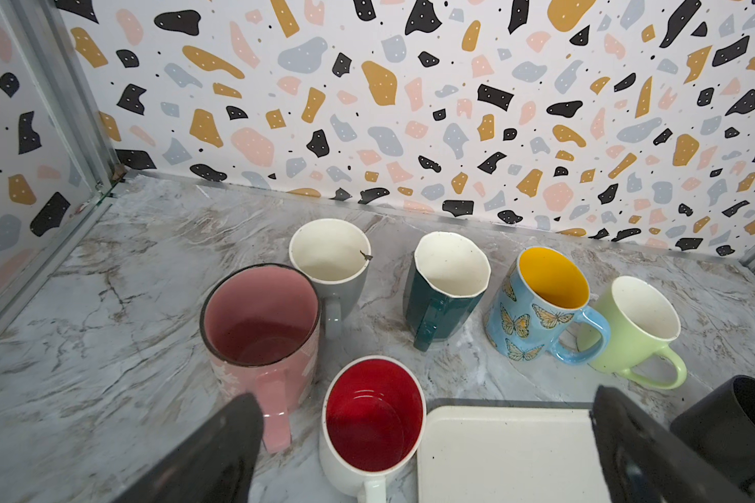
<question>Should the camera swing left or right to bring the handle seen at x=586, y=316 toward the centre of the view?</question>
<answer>right</answer>
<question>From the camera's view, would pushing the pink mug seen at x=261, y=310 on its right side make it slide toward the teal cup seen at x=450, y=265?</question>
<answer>no</answer>
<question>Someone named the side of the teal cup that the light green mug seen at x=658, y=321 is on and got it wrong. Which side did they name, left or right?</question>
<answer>left</answer>
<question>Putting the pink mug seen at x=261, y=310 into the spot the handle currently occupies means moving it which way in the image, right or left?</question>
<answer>right</answer>
